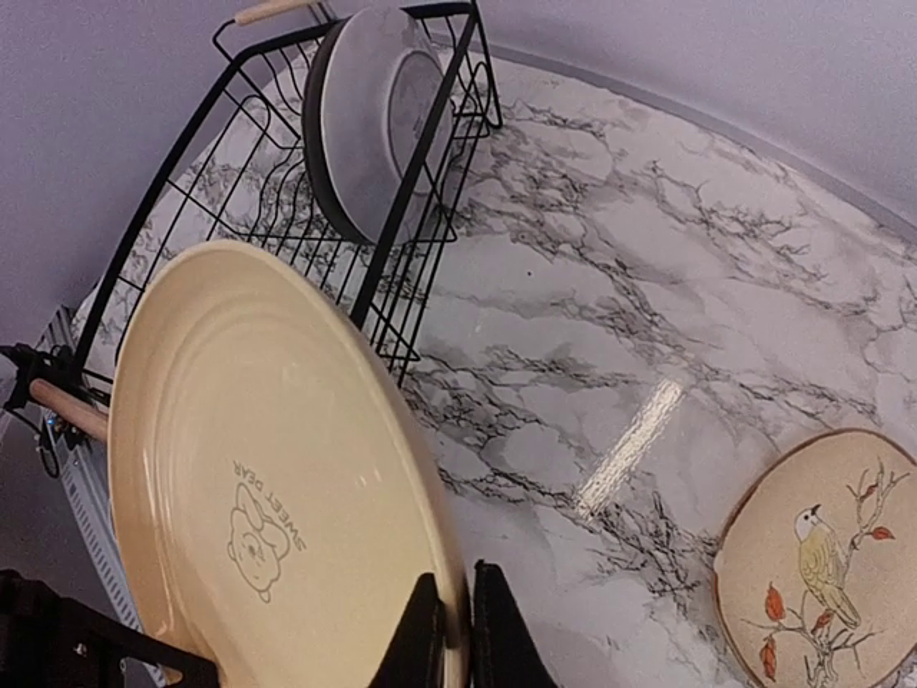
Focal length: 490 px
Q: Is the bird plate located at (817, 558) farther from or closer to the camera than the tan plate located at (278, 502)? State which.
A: Farther.
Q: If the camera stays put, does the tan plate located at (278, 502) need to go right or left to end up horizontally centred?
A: Right.
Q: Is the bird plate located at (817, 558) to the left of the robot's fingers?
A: No.
